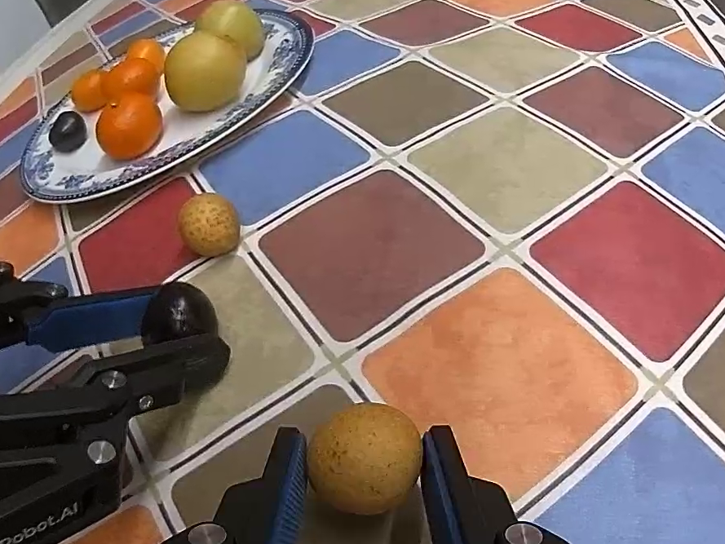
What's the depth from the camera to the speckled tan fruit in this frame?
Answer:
10 centimeters
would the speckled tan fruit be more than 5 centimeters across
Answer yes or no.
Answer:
No
